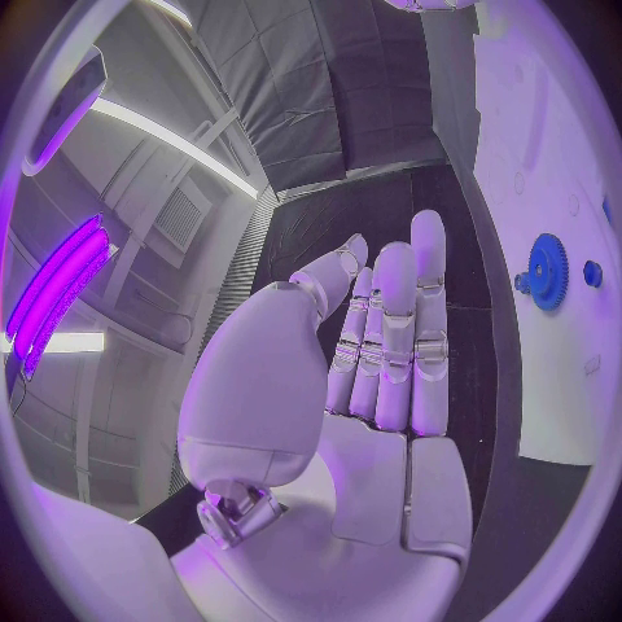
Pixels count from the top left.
Question: What's the distance from my viewpoint to the surface at (249, 252)? Tell me briefly.
Answer: It's 1320 mm away.

Question: In this picture, how far from the camera is the surface at (393, 126)? Tell me briefly.
Answer: Somewhere near 886 mm.

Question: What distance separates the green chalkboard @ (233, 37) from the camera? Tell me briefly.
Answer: I can't find the green chalkboard in this picture.

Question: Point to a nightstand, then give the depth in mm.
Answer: I can't see the nightstand here.

Question: Give a pixel on a long white light strip, and its distance along the optical axis in mm.
Answer: (180, 147), 894 mm

